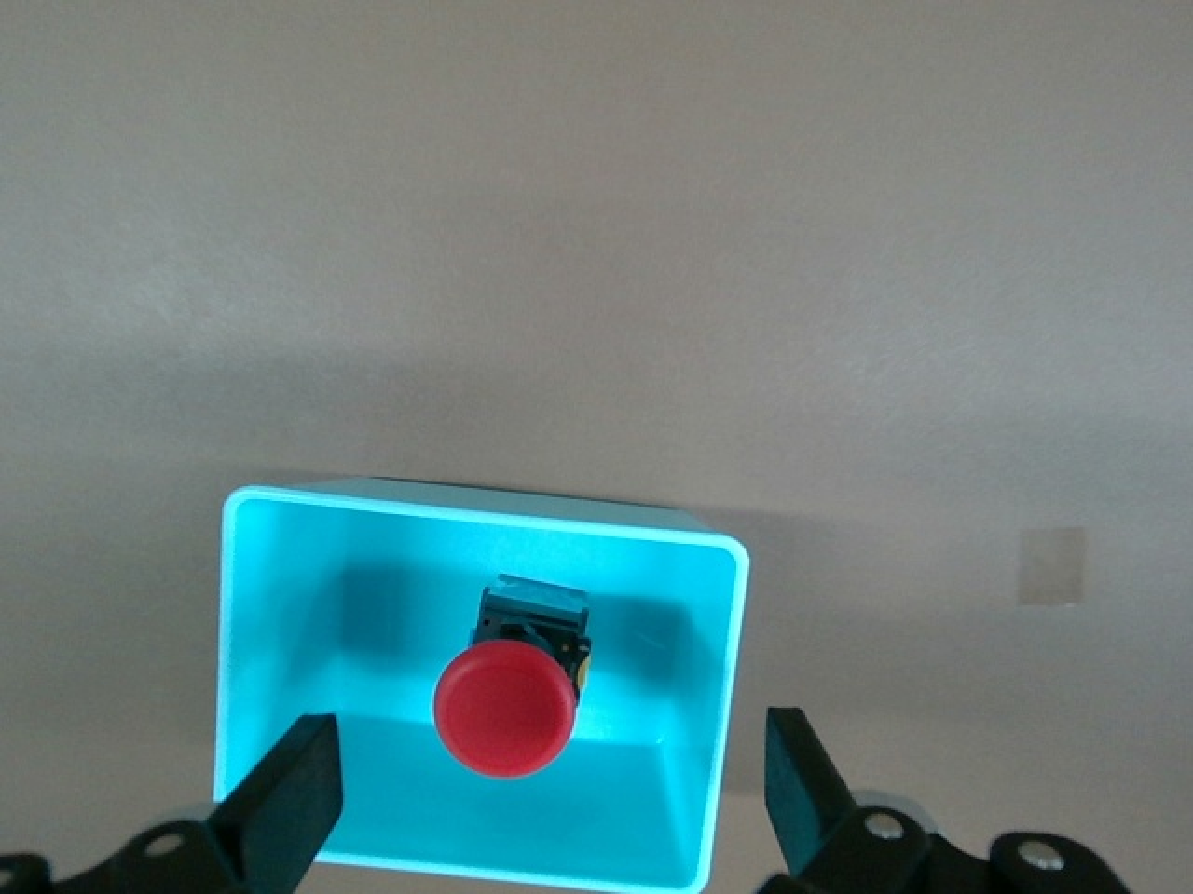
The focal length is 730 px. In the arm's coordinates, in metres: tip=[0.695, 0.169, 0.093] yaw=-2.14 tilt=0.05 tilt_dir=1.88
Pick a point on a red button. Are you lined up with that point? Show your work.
Red button: at (504, 697)
Where the gripper would land: (566, 676)
Gap right in the picture ~ -0.016 m
Gap up in the picture ~ -0.004 m
Picture right, in the arm's axes = (cos(yaw), sin(yaw)) = (cos(-2.14), sin(-2.14)) = (-0.539, -0.842)
Picture up, in the arm's axes = (-sin(yaw), cos(yaw)) = (0.842, -0.539)
Move = gap right * picture right + gap up * picture up = -0.016 * (-0.539, -0.842) + (-0.004) * (0.842, -0.539) = (0.005, 0.016) m
Target = tip + move = (0.695, 0.169) + (0.005, 0.016) = (0.700, 0.185) m
Length of the move = sqrt(0.005**2 + 0.016**2) = 0.017 m
Lined up (within 0.02 m)? 0.017 < 0.02, so yes
